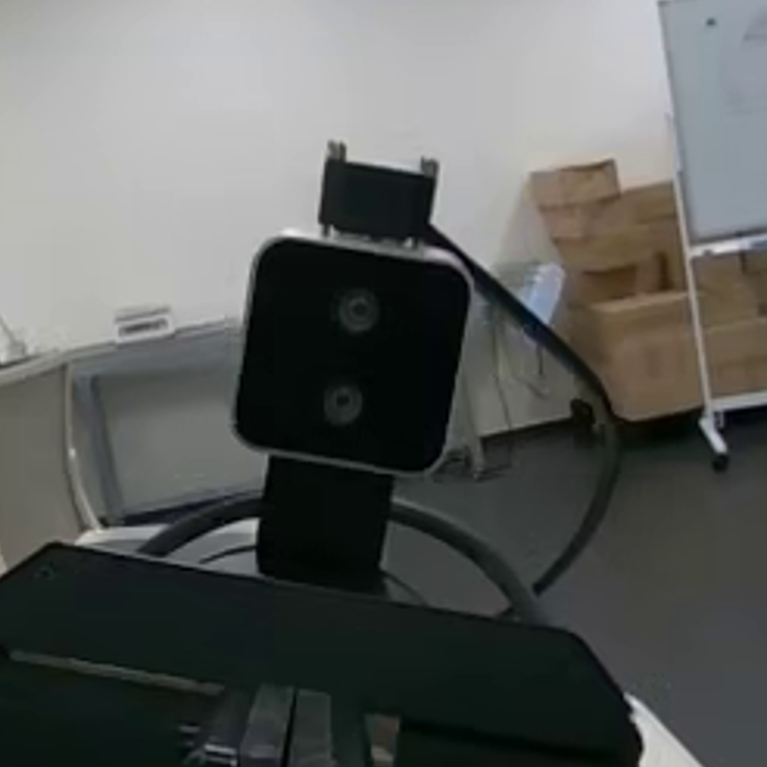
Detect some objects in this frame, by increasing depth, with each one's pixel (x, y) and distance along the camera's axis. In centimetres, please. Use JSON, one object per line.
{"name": "black camera", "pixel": [353, 344], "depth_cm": 23.1}
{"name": "brown cardboard box", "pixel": [724, 291], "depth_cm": 476.6}
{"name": "brown cardboard box", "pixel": [643, 347], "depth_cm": 477.2}
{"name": "brown cardboard box", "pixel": [643, 201], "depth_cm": 489.4}
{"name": "brown cardboard box", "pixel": [665, 232], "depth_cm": 490.1}
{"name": "brown cardboard box", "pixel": [593, 182], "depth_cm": 490.7}
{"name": "brown cardboard box", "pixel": [618, 247], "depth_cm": 491.4}
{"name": "brown cardboard box", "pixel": [615, 213], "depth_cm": 491.6}
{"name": "brown cardboard box", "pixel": [625, 282], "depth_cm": 501.0}

